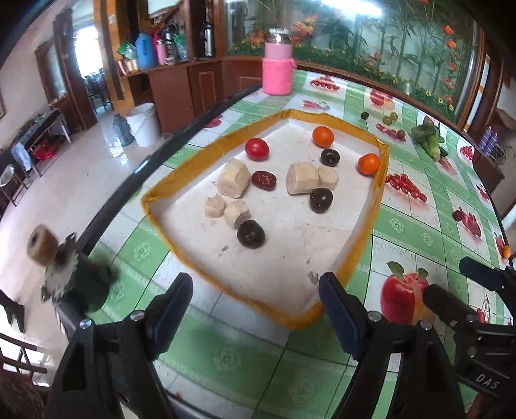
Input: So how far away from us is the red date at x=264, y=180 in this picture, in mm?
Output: Depth: 220 millimetres.
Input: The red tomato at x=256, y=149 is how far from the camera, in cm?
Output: The red tomato at x=256, y=149 sits about 24.4 centimetres away.
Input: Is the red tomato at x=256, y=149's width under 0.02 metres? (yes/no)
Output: no
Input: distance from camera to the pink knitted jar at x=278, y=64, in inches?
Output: Depth: 14.0 inches.
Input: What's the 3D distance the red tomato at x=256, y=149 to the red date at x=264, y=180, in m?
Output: ~0.054 metres
